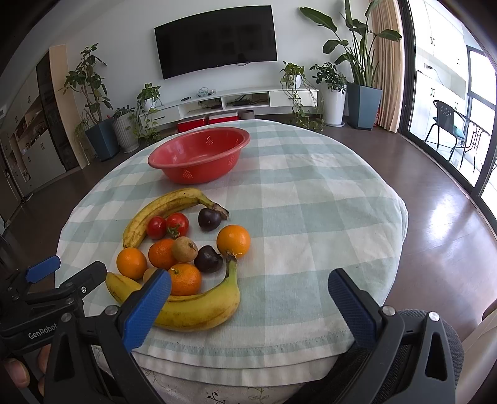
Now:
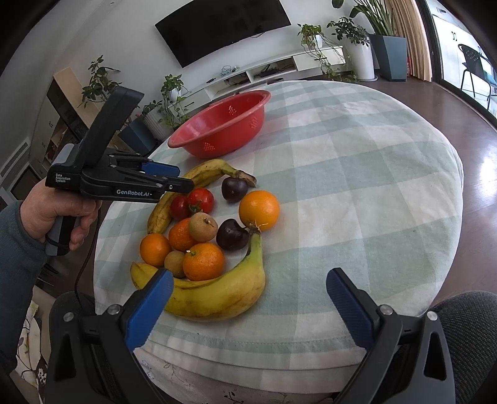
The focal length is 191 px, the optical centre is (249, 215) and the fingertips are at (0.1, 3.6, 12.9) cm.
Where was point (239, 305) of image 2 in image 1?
[221, 317]
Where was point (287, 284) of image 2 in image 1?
[256, 302]
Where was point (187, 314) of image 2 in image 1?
[174, 323]
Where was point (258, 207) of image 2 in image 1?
[235, 239]
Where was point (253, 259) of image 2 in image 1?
[231, 281]
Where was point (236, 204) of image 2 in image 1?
[210, 232]
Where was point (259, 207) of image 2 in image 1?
[235, 239]
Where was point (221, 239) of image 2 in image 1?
[199, 262]
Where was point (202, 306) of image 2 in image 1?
[190, 317]
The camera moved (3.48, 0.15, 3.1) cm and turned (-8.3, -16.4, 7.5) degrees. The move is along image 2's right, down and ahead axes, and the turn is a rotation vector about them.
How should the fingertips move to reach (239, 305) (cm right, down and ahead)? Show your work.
Match in image 1: (221, 317)
Lens distortion: large, but it has little effect on this depth
Corrected for the turn = (221, 317) rotated by (8.3, 16.4, -7.5) degrees = (287, 283)
Disparity in x = 287 - 239 = 48 px
Pixels from centre = 287 - 249 = 38 px
Depth = (focal length * move right - pixels from centre * move ahead) / disparity = (191 * 3.48 - 38 * 3.1) / 48 = (664.68 - 117.8) / 48 = 546.88 / 48 = 11.4 cm
Right of the camera ≈ -0.6 cm
Down from the camera ≈ 5.8 cm
From the fingertips = (right, down, depth) - fingertips = (-0.6, 5.8, 11.4) - (0.1, 3.6, 12.9) = (-0.7, 2.2, -1.5) cm
Between the fingers? maybe
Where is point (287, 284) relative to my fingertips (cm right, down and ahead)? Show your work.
Match in image 1: (256, 302)
Lens distortion: small
Corrected for the turn = (256, 302) rotated by (8.3, 16.4, -7.5) degrees = (321, 269)
Disparity in x = 321 - 287 = 34 px
Pixels from centre = 321 - 249 = 72 px
Depth = (focal length * move right - pixels from centre * move ahead) / disparity = (191 * 3.48 - 72 * 3.1) / 34 = (664.68 - 223.2) / 34 = 441.48 / 34 = 13.0 cm
Right of the camera ≈ 2.8 cm
Down from the camera ≈ 4.9 cm
From the fingertips = (right, down, depth) - fingertips = (2.8, 4.9, 13.0) - (0.1, 3.6, 12.9) = (2.7, 1.3, 0.1) cm
Between the fingers? maybe
